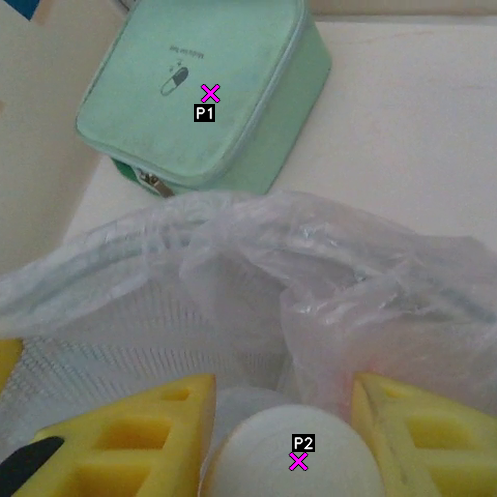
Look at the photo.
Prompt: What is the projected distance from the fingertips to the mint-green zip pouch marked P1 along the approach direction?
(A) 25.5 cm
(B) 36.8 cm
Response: B

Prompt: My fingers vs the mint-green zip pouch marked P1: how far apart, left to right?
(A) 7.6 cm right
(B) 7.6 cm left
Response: B

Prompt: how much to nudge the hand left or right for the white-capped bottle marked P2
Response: 0.2 cm right.

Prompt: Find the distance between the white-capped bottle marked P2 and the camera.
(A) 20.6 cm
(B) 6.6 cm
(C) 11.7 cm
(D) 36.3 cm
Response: B

